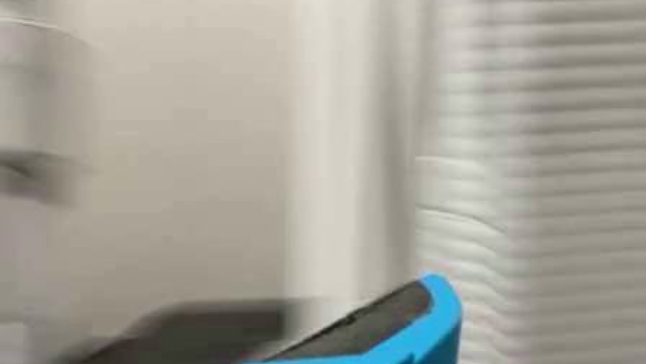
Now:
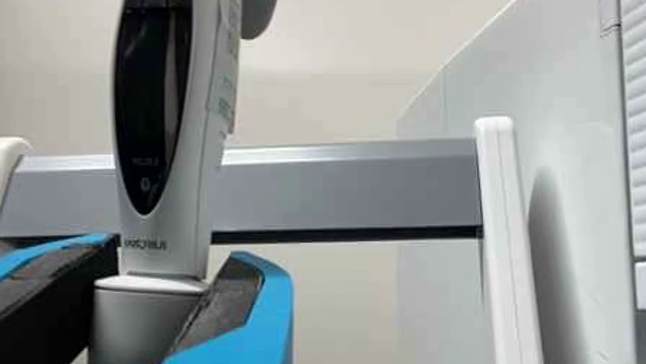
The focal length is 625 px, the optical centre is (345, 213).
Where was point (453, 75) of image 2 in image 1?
out of view
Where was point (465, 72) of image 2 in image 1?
out of view
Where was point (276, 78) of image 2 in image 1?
out of view
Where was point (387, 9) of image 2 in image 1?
out of view
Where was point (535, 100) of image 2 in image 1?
out of view
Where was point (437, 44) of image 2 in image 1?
out of view
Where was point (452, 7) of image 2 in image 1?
out of view
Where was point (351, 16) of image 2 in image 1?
out of view
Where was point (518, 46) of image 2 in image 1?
out of view
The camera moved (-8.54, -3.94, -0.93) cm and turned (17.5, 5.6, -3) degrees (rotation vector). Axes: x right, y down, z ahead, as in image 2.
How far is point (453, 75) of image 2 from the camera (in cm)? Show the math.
In image 1: out of view, so can't triangulate
Estimated depth ≈ 47.5 cm
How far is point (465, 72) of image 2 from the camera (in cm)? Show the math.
In image 1: out of view, so can't triangulate
Estimated depth ≈ 45.3 cm
